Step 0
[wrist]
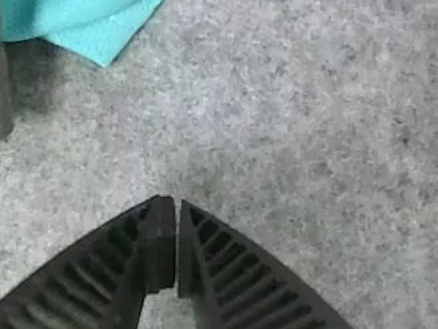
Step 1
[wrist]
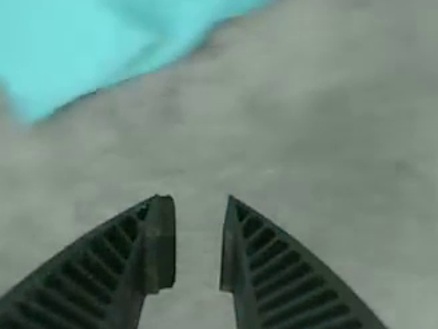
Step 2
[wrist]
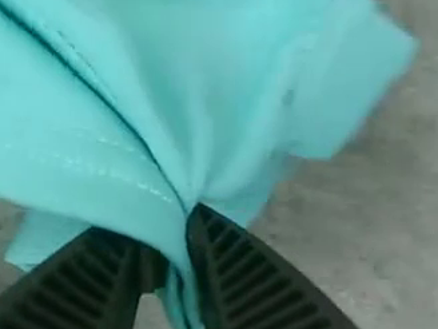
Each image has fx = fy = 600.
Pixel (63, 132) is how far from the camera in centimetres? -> 13.7 cm
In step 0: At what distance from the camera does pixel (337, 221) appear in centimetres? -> 13.7 cm
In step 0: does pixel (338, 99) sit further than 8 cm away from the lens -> Yep
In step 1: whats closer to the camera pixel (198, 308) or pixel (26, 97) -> Pixel (26, 97)
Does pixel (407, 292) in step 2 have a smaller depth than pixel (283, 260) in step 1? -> Nope
